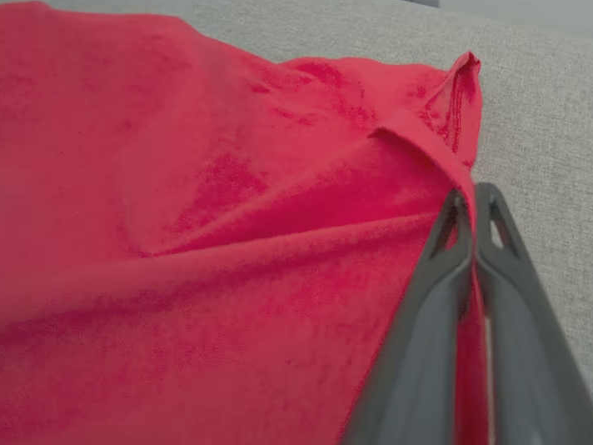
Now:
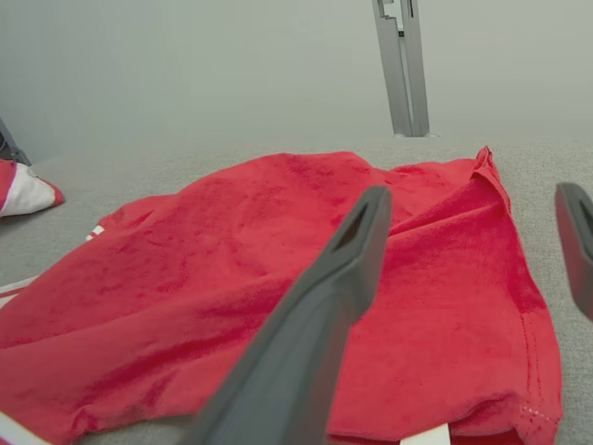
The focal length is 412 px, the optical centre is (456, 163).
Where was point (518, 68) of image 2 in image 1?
out of view
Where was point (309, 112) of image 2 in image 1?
out of view
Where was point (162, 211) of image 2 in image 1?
out of view
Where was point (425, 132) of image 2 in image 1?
out of view
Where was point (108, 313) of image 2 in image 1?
out of view
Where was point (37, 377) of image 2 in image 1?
out of view
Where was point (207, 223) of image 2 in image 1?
out of view
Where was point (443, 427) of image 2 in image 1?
out of view
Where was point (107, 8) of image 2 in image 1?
out of view
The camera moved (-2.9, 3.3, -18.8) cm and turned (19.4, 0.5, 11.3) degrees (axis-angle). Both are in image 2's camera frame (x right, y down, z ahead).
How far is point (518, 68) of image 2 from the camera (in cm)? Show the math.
In image 1: out of view, so can't triangulate
Depth by eye ≈ 75.5 cm
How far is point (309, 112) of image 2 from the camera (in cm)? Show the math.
In image 1: out of view, so can't triangulate
Depth by eye ≈ 84.5 cm
